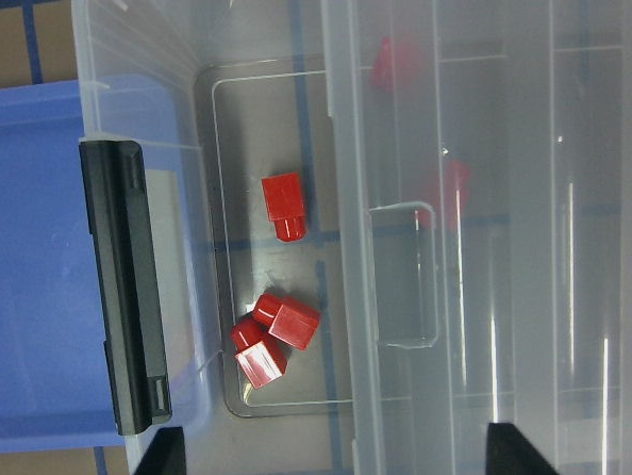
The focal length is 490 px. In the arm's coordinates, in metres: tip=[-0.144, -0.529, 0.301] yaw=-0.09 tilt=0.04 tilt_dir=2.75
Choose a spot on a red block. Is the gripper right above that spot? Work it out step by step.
Red block: pixel (293, 322)
Going straight down, the gripper lands at: (323, 288)
Offset right in the image ≈ -0.027 m
Offset up in the image ≈ -0.025 m
Image right, in the arm's axes = (cos(yaw), sin(yaw)) = (cos(-0.09), sin(-0.09)) = (0.996, -0.090)
Image up, in the arm's axes = (-sin(yaw), cos(yaw)) = (0.090, 0.996)
Move = offset right × image right + offset up × image up = -0.027 × (0.996, -0.090) + (-0.025) × (0.090, 0.996) = (-0.029, -0.022) m
New position = tip + move = (-0.144, -0.529) + (-0.029, -0.022) = (-0.173, -0.551) m
Length of the move = √((-0.029)² + (-0.022)²) = 0.036 m
Lined up (within 0.02 m)? 0.036 ≥ 0.02, so no
